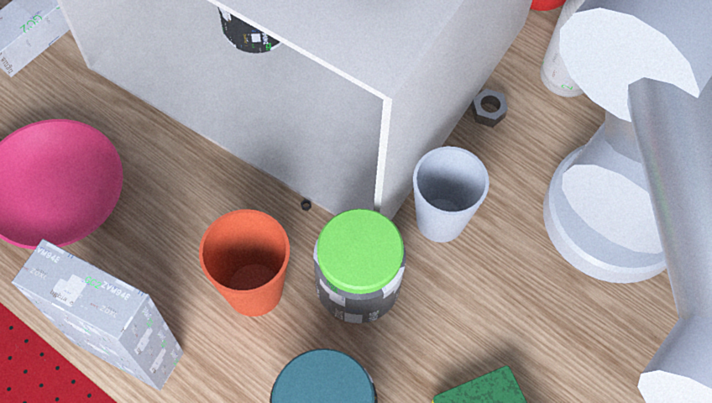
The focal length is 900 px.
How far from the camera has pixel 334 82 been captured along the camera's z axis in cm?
93.5

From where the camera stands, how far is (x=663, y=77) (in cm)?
59.7

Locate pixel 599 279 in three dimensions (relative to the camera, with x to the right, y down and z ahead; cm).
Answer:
(23.0, 7.3, 85.4)

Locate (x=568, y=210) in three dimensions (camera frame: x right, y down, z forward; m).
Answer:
(0.199, 0.008, 0.850)

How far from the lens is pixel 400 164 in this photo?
773mm

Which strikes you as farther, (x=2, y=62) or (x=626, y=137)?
(x=2, y=62)

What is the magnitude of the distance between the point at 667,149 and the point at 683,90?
0.040 m

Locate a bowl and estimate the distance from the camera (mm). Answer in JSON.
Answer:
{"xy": [56, 182], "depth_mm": 886}

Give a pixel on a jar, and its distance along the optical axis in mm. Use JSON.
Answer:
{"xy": [358, 265], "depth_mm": 760}

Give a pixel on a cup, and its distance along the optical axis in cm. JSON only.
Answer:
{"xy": [447, 191], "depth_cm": 87.3}

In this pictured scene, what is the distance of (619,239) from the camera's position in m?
0.792

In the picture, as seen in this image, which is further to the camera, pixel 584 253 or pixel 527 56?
pixel 527 56

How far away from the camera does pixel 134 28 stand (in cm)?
95.8

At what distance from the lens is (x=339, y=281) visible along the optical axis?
754 mm

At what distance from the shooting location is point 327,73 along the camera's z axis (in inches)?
37.00

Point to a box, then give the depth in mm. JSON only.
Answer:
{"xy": [100, 313], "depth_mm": 660}

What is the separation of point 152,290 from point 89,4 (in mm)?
284

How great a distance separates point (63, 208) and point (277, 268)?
8.72 inches

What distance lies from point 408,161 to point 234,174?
193 mm

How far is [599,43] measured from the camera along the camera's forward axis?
2.013 ft

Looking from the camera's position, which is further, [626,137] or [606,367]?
[606,367]
